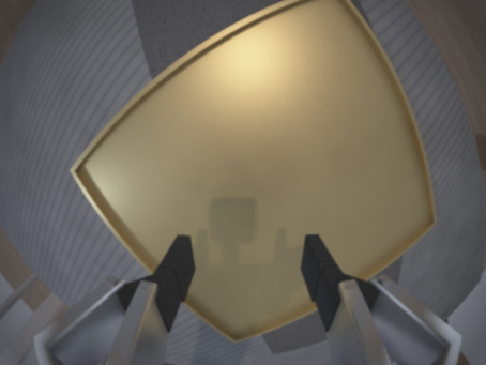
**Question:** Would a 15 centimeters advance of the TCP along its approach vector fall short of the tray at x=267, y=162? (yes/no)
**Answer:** No

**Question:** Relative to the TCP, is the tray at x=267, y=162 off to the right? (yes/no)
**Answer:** Yes

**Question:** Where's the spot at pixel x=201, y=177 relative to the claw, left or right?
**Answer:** Left

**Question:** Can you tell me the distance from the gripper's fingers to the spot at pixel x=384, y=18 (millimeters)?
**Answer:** 241 millimeters

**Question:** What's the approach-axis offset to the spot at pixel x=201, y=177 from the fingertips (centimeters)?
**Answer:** 6.6 centimeters

